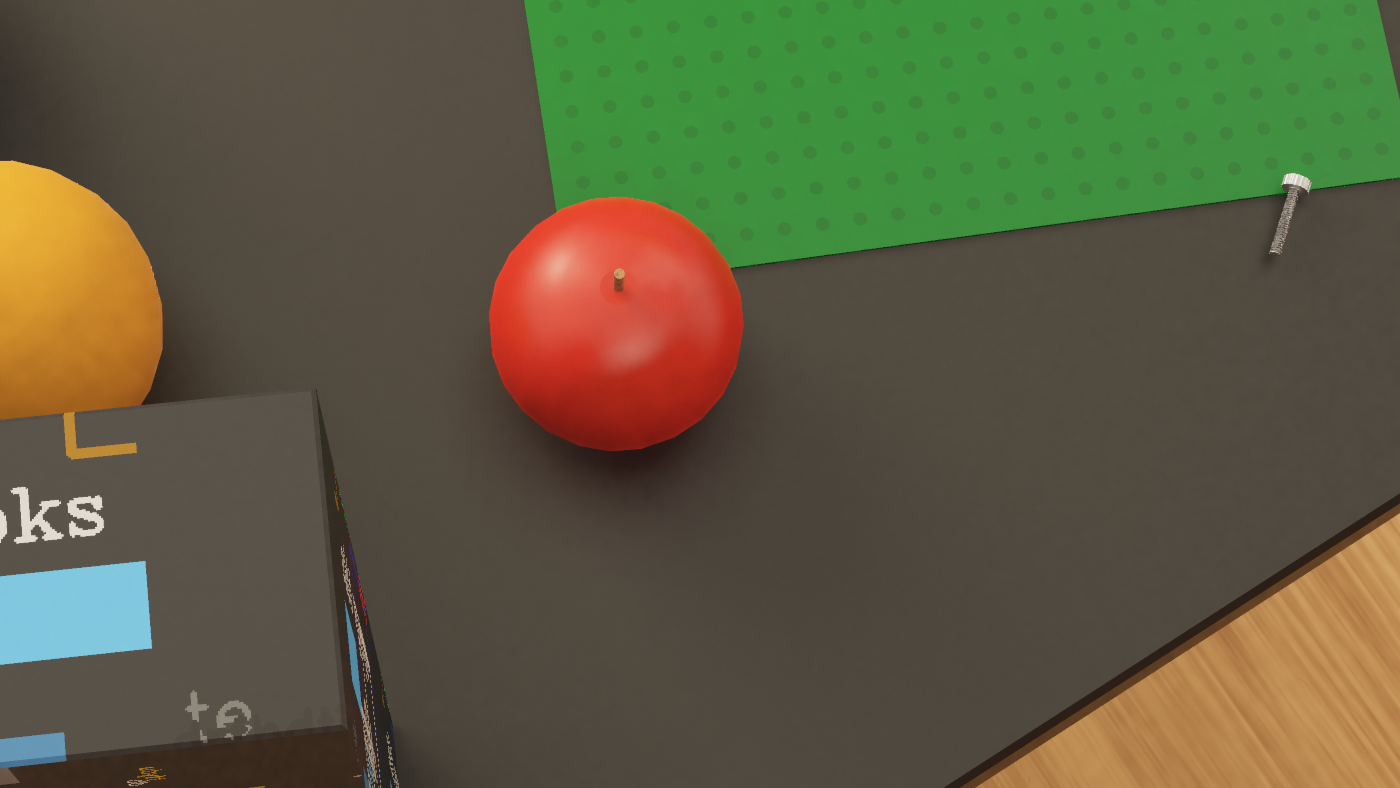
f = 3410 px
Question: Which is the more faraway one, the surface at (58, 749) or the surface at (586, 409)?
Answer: Of the surface at (58, 749) and the surface at (586, 409), the one with the larger depth is the surface at (586, 409).

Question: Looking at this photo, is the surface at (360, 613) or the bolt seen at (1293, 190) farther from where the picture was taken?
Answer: Seen from the camera, of the surface at (360, 613) and the bolt seen at (1293, 190) the further one is the bolt seen at (1293, 190).

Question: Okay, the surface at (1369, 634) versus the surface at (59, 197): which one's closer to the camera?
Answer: For the surface at (1369, 634) versus the surface at (59, 197), closer to the camera is the surface at (59, 197).

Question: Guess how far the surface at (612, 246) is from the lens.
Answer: The depth of the surface at (612, 246) is 80.1 cm.

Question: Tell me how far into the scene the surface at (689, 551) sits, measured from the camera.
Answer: The depth at the surface at (689, 551) is 83.9 cm.

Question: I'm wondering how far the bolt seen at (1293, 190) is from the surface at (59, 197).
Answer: The Euclidean distance from the surface at (59, 197) to the bolt seen at (1293, 190) measures 30.9 cm.

